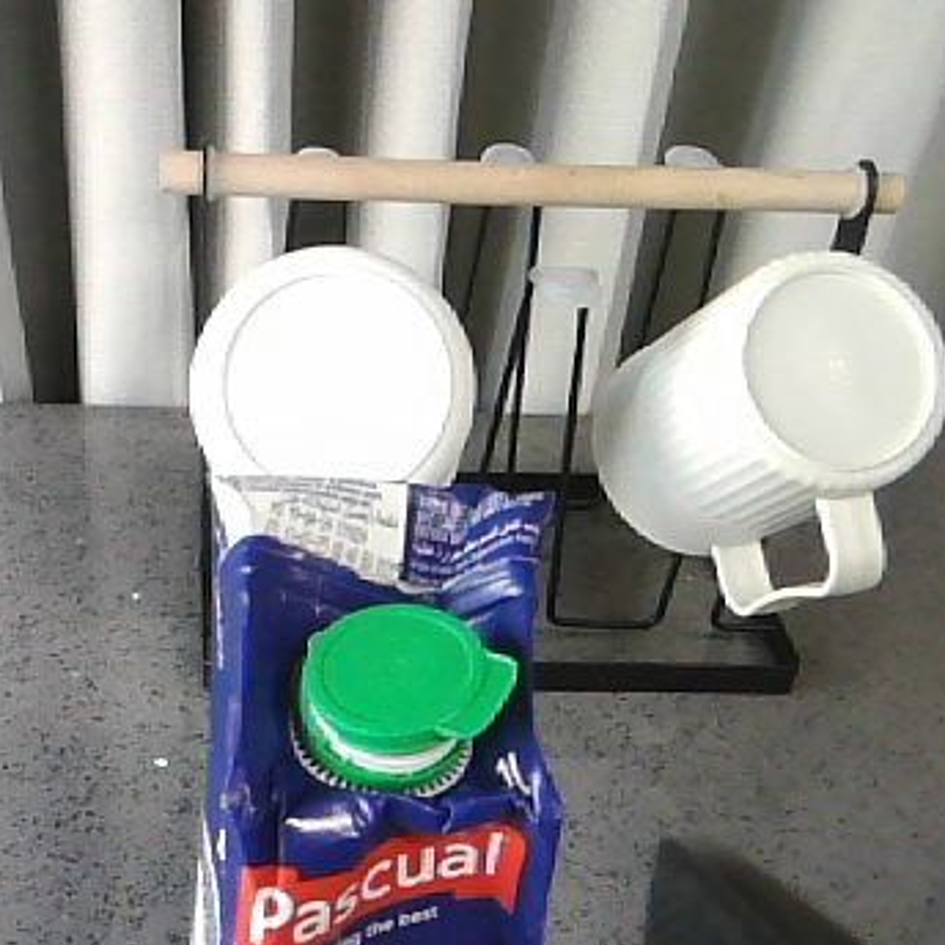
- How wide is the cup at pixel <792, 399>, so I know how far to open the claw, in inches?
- About 4.4 in
